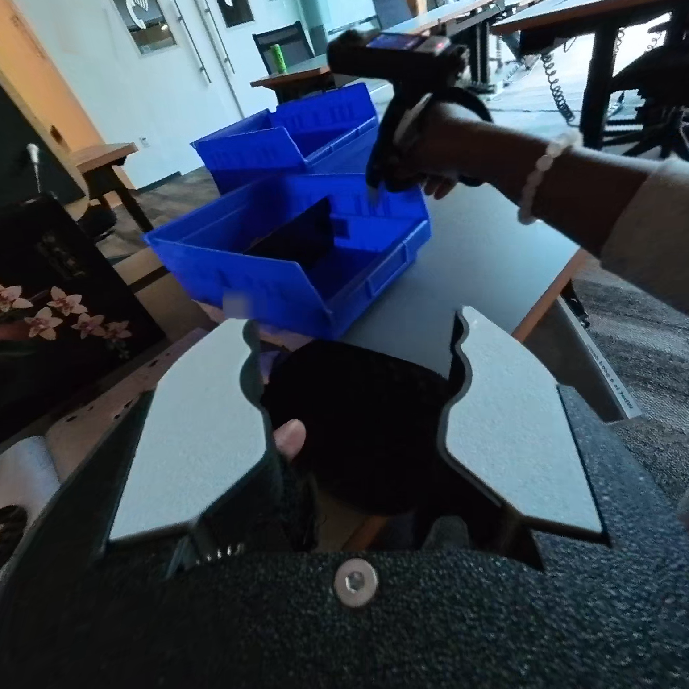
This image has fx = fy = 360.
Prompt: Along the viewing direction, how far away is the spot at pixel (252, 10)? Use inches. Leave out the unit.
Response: 172.5

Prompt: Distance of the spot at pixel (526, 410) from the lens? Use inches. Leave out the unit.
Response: 3.2

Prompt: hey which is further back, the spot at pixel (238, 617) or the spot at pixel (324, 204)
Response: spot at pixel (324, 204)

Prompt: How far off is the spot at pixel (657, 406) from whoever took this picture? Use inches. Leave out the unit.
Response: 35.8

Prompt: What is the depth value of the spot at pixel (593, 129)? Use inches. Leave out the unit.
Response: 52.9

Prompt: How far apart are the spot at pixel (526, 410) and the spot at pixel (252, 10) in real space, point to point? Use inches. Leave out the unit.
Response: 241.0

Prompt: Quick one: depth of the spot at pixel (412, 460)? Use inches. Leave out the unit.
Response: 9.5

